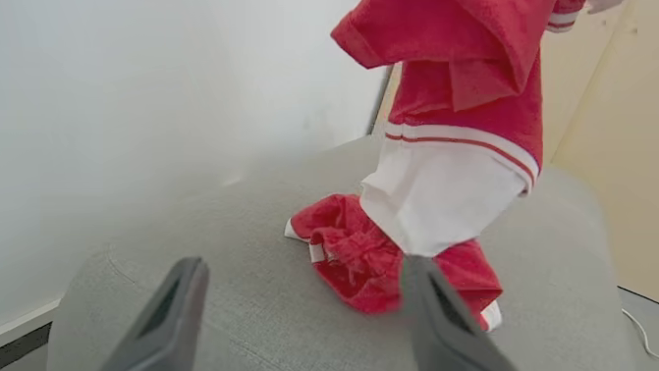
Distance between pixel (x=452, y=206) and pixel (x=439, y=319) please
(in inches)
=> About 11.8 inches.
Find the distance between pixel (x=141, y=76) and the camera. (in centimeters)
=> About 70.7 centimeters.
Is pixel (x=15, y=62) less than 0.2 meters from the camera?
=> No.
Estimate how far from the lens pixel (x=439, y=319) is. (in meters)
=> About 0.085 meters.
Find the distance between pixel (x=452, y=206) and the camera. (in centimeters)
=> About 37.4 centimeters.
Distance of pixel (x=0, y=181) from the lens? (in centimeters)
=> About 55.2 centimeters.
